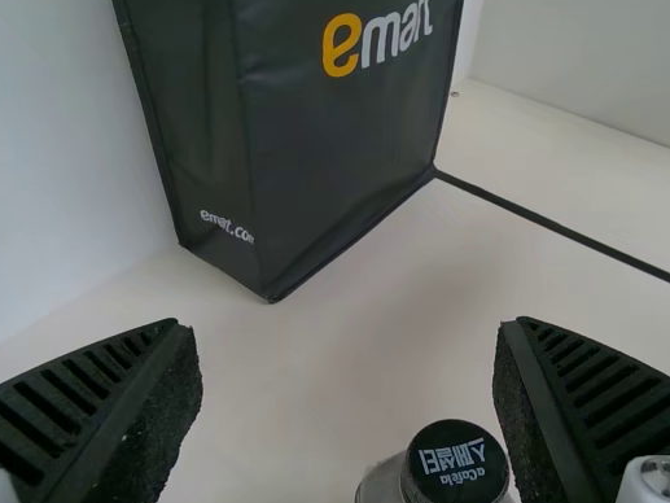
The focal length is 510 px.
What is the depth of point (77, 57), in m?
0.35
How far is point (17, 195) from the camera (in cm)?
36.6
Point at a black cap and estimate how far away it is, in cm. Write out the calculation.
Location: (454, 472)
Endpoints: (408, 450), (500, 501)
Size in the image = √((500 − 408)² + (501 − 450)²) = 105 px
Real size ≈ 3.7 cm
Distance = focal length × real size / size in the image = 510 × 3.7 / 105 = 18.0 cm
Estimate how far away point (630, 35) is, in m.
0.69
